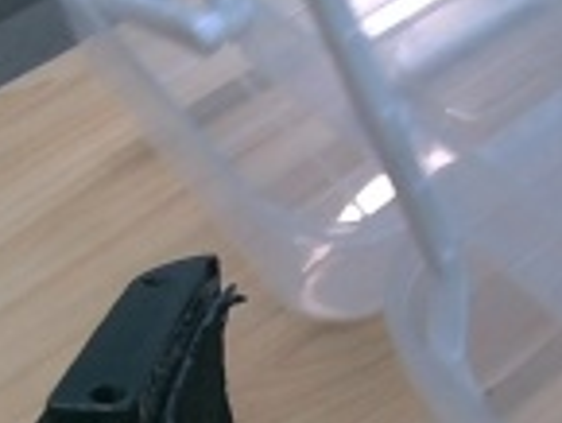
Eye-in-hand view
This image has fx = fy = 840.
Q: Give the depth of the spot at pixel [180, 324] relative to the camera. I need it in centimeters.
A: Around 9 cm
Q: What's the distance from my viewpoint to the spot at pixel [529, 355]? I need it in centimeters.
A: Around 29 cm
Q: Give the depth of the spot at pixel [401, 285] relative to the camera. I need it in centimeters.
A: Around 19 cm
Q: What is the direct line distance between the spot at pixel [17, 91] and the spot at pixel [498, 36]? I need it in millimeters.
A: Around 243 mm
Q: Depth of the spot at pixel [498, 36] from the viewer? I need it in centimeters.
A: Around 40 cm
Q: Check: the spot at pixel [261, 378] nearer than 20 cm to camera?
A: No
